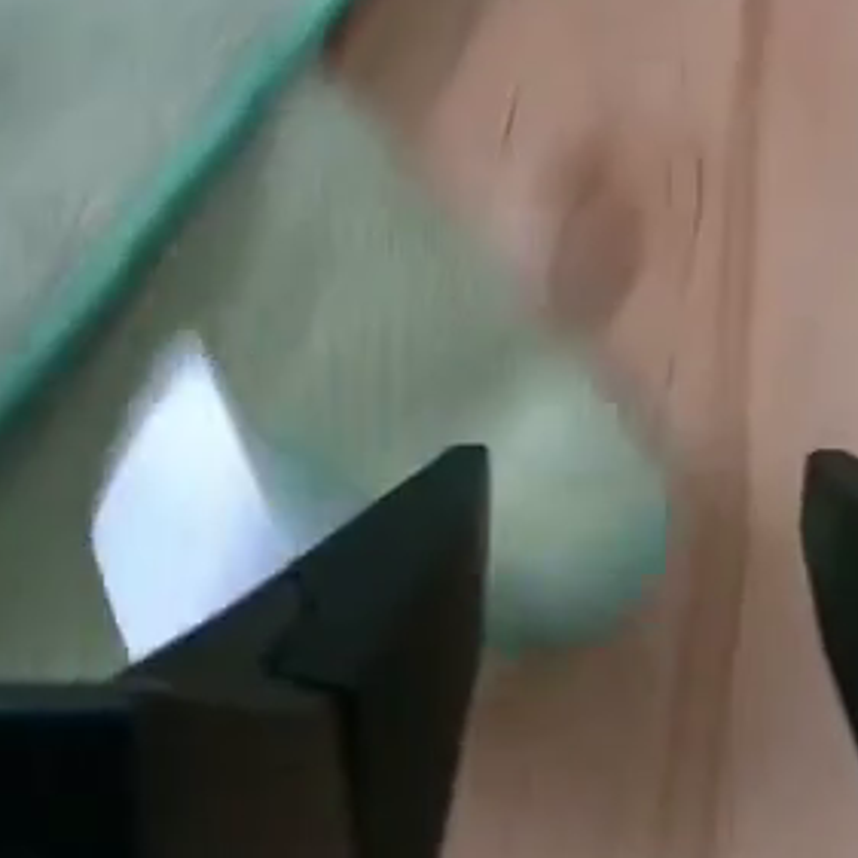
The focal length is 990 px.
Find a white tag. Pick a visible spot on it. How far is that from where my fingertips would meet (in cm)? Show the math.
Where the fingertips would meet: pixel (667, 499), depth ≈ 11.0 cm
White tag: pixel (190, 545), depth ≈ 14.8 cm
Forward = object depth − fingertip depth = 14.8 − 11.0 = 3.8 cm
Right of the fingertips ≈ -6.8 cm
Down from the fingertips ≈ 1.4 cm
Straight-line distance = √(forward² + right² + down²) = √(3.8² + (-6.8)² + 1.4²) = 7.9 cm
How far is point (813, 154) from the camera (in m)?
0.182
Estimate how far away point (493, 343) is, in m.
0.164
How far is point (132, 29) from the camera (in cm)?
16.7
